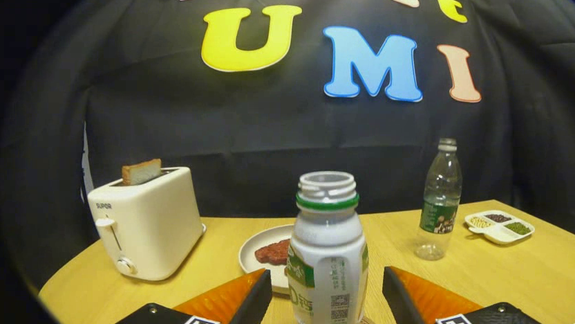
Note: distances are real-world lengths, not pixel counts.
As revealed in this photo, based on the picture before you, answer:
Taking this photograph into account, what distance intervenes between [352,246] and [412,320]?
0.058 metres

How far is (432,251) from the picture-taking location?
0.896ft

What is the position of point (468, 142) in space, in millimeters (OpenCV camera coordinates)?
(656, -105, 643)

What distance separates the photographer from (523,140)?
569 millimetres

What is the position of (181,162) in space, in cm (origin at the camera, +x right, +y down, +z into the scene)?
(-29.7, -0.6, 58.3)

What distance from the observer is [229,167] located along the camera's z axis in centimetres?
59.4

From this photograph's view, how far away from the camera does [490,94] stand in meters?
0.631

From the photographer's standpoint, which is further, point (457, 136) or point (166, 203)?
point (457, 136)

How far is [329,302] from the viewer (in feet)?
0.377

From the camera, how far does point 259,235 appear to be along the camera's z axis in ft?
1.248

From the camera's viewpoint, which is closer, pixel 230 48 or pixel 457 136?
pixel 230 48

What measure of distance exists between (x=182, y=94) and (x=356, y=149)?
20.75 inches

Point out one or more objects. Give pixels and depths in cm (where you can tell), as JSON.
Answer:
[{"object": "white uncapped juice bottle", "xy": [327, 264], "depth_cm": 11.1}, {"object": "white plate", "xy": [249, 259], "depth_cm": 31.9}, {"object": "cream toaster", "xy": [148, 222], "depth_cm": 24.7}, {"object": "clear plastic water bottle", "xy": [439, 202]}, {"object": "wooden table", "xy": [559, 271]}]

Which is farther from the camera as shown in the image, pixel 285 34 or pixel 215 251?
pixel 285 34

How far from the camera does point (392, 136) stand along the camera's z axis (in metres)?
0.620

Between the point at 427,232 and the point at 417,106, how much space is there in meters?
0.517

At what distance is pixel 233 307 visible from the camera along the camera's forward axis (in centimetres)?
8.8

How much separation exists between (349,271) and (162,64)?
73.6 cm
